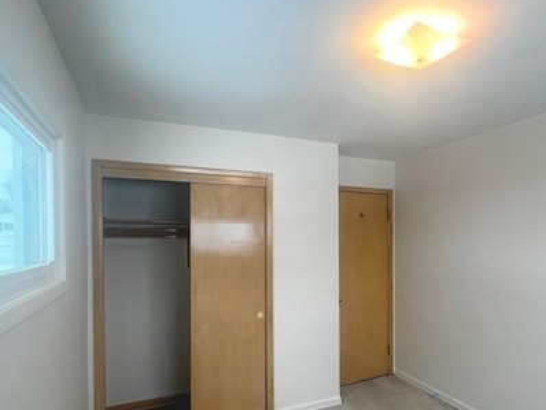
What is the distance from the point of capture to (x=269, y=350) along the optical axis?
2879 millimetres

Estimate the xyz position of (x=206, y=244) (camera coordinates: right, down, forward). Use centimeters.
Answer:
(-51, 34, 285)

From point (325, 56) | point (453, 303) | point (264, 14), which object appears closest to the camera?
point (264, 14)

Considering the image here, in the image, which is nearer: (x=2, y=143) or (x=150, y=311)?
(x=2, y=143)

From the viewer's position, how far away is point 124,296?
329 cm

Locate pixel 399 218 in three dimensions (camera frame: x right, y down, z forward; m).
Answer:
(1.44, 0.17, 3.81)

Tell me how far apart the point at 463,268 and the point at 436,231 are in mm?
465

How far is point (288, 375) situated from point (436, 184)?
2.29 m

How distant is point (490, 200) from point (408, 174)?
3.49 ft

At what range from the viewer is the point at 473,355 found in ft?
9.07

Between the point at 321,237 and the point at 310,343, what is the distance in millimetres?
962

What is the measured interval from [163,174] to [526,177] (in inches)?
107

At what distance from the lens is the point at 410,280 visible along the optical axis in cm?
357

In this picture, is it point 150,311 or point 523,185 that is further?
point 150,311

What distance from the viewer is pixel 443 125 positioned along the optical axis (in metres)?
2.75

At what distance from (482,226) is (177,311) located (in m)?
2.92

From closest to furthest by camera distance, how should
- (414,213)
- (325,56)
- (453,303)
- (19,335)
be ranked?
(19,335) < (325,56) < (453,303) < (414,213)

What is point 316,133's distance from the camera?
3.03 m

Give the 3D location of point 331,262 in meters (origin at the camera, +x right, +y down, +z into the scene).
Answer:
(0.56, 0.55, 3.17)

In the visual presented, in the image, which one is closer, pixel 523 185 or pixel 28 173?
pixel 28 173

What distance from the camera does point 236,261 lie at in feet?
9.53

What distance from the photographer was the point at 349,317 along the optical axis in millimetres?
3609

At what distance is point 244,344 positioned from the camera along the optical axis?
9.34ft
